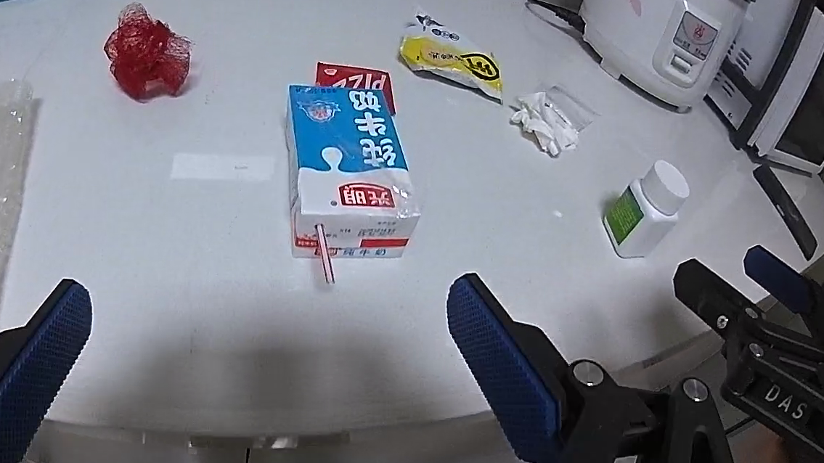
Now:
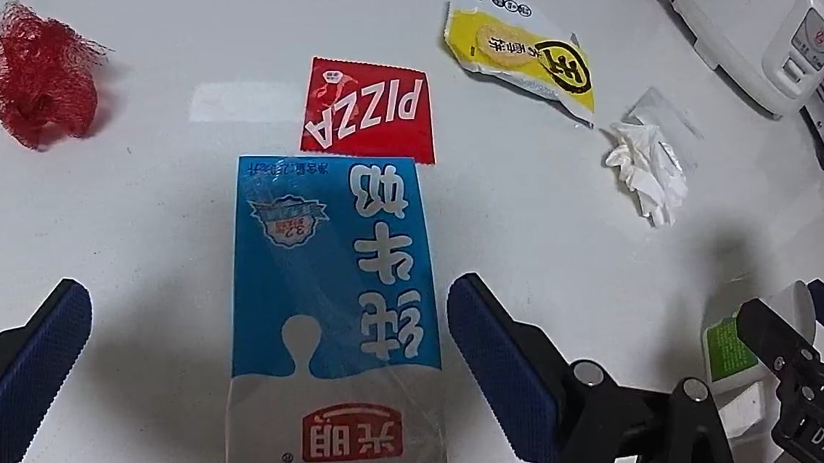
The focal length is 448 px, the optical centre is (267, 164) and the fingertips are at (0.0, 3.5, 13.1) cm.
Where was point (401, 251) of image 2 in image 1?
[379, 123]
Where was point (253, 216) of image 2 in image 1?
[300, 108]
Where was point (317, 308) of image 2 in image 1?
[339, 145]
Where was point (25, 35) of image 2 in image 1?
[144, 24]
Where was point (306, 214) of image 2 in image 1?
[328, 108]
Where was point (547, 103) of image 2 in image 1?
[470, 90]
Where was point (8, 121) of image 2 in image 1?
[123, 81]
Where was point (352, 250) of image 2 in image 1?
[354, 122]
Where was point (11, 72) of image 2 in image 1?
[134, 47]
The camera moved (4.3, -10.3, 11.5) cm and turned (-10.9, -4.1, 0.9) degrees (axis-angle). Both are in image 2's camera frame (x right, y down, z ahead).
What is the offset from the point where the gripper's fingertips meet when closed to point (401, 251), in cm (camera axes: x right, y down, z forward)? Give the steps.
Match in image 1: (379, 123)
Lens distortion: small
Without the rotation = (379, 123) rotated by (10.9, 4.1, -0.9) degrees = (417, 30)
Parallax in y = 30 - 251 = -221 px
Pixels from centre = 30 - 164 = -134 px
Depth = (focal length * move down - pixels from centre * move ahead) / parallax = (448 * (-10.3) - (-134) * 11.5) / (-221) = (-4614.4 - (-1541)) / (-221) = -3073.4 / (-221) = 13.9 cm
Right of the camera: about 4.3 cm
Down from the camera: about 2.8 cm
Offset = (right, down, depth) - fingertips = (4.3, 2.8, 13.9) - (0.0, 3.5, 13.1) = (4.3, -0.7, 0.8) cm
Between the fingers? maybe
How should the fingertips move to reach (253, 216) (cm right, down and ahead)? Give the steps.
Match in image 1: (300, 108)
Lens distortion: small
Without the rotation = (300, 108) rotated by (10.9, 4.1, -0.9) degrees = (333, 17)
Parallax in y = 17 - 216 = -199 px
Pixels from centre = 17 - 164 = -147 px
Depth = (focal length * move down - pixels from centre * move ahead) / parallax = (448 * (-10.3) - (-147) * 11.5) / (-199) = (-4614.4 - (-1690.5)) / (-199) = -2923.9 / (-199) = 14.7 cm
Right of the camera = (x - centre x) * depth / focal length = (253 - 267) * 14.7 / 448 = -0.5 cm
Down from the camera = (y - centre y) * depth / focal length = (216 - 164) * 14.7 / 448 = 1.7 cm
Offset = (right, down, depth) - fingertips = (-0.5, 1.7, 14.7) - (0.0, 3.5, 13.1) = (-0.5, -1.8, 1.6) cm
Between the fingers? no
